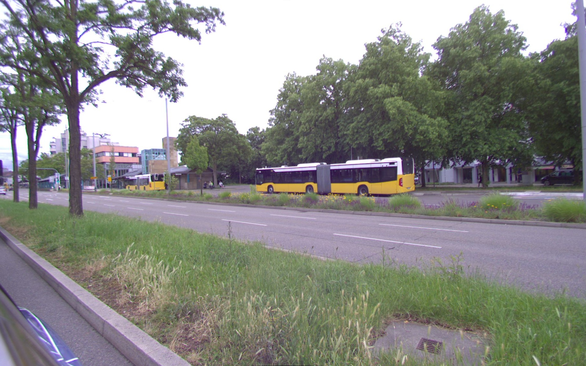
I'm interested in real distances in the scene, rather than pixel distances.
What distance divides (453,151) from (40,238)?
28.2 m

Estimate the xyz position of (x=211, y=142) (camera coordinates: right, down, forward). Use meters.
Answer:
(-13.38, -6.70, 52.77)

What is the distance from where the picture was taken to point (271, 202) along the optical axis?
66.6 feet

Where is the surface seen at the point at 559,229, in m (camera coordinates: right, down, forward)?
(8.47, 1.45, 9.52)

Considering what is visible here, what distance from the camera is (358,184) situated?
25.8m

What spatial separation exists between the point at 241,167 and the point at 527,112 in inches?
2395

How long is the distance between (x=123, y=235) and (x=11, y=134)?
23819 millimetres

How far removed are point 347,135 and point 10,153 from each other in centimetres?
2847

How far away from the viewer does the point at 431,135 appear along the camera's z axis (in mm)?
23271

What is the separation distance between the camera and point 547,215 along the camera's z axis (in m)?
10.7

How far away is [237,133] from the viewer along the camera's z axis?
51601mm

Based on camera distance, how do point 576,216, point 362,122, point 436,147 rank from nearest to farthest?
point 576,216, point 436,147, point 362,122

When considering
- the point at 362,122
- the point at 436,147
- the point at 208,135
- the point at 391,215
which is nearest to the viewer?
the point at 391,215

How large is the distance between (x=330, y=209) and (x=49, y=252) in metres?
13.0

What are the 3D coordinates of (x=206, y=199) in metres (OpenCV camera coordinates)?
(-7.17, 1.44, 26.52)

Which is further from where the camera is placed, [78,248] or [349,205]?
[349,205]

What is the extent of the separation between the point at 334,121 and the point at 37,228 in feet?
94.9

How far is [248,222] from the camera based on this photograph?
40.5 ft

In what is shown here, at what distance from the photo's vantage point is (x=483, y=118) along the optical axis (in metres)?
24.4

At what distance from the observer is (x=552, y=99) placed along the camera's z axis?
2397 cm

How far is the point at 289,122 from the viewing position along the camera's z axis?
132ft

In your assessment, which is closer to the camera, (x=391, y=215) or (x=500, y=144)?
(x=391, y=215)

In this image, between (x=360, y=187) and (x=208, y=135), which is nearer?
(x=360, y=187)
